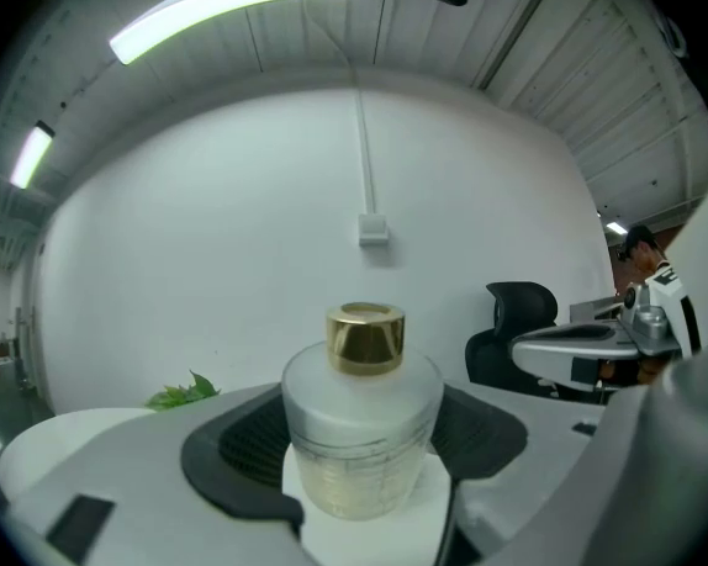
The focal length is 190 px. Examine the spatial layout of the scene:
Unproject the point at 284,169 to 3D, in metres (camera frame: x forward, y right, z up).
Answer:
(0.596, -0.250, 0.409)

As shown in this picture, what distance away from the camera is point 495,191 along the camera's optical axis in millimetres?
629

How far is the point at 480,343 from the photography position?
423 mm

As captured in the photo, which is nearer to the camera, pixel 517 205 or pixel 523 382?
pixel 523 382

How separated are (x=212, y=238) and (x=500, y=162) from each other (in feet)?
4.110

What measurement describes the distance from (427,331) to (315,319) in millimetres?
340

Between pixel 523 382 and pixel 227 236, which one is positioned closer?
pixel 523 382

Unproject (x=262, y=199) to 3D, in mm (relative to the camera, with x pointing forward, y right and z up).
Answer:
(577, -313, 288)

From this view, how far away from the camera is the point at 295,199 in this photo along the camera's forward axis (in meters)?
0.583

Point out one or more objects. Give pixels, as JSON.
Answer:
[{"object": "small container", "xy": [363, 430]}]

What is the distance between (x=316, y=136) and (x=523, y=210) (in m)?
0.930

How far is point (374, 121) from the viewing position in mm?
652

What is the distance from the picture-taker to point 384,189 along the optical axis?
60.2 cm

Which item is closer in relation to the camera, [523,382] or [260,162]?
[523,382]

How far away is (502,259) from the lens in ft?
1.900

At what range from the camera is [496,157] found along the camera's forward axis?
2.191 feet

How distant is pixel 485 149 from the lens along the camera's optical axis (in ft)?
2.199

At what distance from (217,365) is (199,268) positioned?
0.323 m
